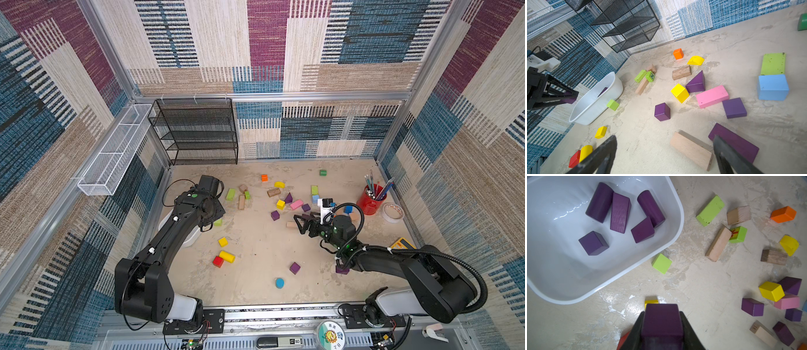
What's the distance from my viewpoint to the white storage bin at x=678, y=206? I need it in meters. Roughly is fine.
0.15

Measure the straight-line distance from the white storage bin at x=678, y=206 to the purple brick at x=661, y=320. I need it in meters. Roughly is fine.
0.15

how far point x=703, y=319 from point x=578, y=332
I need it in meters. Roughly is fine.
0.28

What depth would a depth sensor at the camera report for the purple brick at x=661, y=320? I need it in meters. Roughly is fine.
0.08

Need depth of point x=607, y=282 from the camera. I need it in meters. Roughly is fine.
0.14

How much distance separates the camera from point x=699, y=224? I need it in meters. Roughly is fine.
0.23

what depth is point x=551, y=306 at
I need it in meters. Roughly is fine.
0.20

